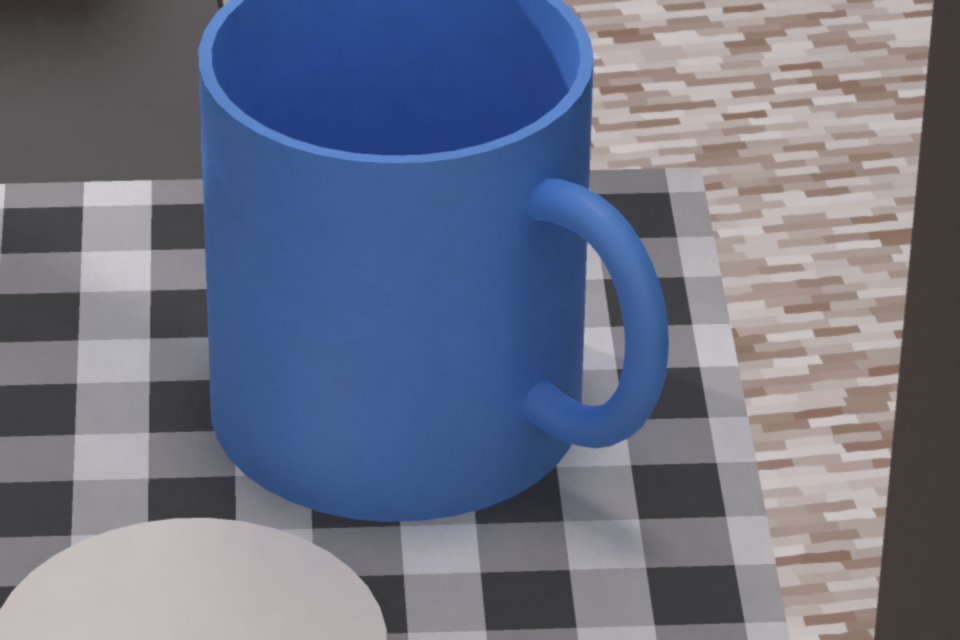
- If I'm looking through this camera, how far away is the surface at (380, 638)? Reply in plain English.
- The range from the camera to the surface at (380, 638) is 896 mm.
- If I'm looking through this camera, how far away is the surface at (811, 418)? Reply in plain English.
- The range from the camera to the surface at (811, 418) is 2263 mm.
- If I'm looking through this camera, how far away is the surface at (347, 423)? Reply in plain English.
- The range from the camera to the surface at (347, 423) is 921 mm.
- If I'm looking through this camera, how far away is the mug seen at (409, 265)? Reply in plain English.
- The range from the camera to the mug seen at (409, 265) is 893 mm.
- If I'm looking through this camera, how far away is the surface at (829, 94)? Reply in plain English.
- The range from the camera to the surface at (829, 94) is 2539 mm.
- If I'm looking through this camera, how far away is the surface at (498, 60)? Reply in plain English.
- The range from the camera to the surface at (498, 60) is 955 mm.
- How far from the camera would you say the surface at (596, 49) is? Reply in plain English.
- The range from the camera to the surface at (596, 49) is 2579 mm.
